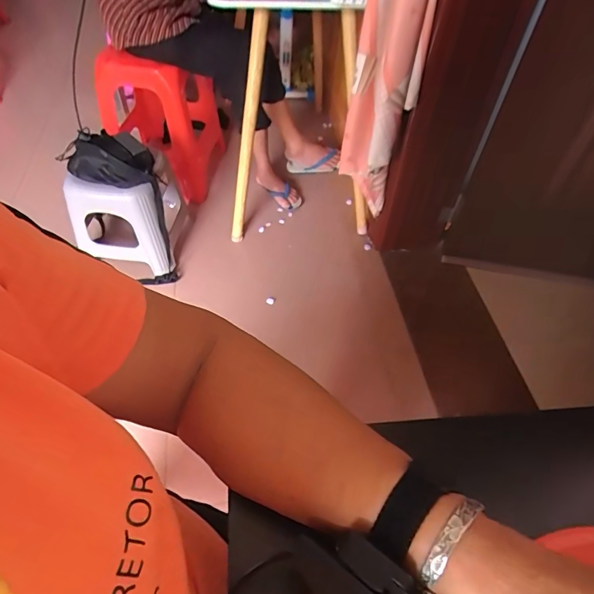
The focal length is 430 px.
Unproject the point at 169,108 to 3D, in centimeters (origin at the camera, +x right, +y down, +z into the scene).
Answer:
(-39.4, -58.4, 132.0)

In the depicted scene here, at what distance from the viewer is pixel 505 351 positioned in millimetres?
1494

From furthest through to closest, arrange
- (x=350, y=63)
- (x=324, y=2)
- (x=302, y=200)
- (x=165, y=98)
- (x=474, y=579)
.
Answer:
(x=302, y=200)
(x=165, y=98)
(x=350, y=63)
(x=324, y=2)
(x=474, y=579)

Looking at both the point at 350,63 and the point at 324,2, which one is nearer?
the point at 324,2

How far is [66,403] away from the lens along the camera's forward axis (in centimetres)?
19.2

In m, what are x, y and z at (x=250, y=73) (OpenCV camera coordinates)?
(-0.125, -0.602, 1.149)

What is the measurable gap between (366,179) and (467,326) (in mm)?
630

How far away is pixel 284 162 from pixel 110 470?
5.263 feet

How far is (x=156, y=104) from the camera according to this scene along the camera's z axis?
5.650ft

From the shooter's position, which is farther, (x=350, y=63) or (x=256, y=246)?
(x=256, y=246)

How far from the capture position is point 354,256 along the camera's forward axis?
1621 mm

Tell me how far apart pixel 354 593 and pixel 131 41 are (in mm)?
1454

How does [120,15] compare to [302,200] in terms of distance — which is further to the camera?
[302,200]

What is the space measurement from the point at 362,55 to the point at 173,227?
0.901 m

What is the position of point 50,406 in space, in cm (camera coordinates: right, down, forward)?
(-10.7, 4.8, 18.6)

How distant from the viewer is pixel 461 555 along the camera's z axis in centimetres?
19.7

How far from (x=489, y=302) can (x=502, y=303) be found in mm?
42

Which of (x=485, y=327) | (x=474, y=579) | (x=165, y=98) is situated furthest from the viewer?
(x=485, y=327)

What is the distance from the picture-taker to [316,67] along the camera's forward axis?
1985mm

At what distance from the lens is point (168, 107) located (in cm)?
131.8

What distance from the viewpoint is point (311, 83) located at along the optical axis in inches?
83.67

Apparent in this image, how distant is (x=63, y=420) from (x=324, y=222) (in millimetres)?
1548

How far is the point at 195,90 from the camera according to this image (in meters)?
1.587
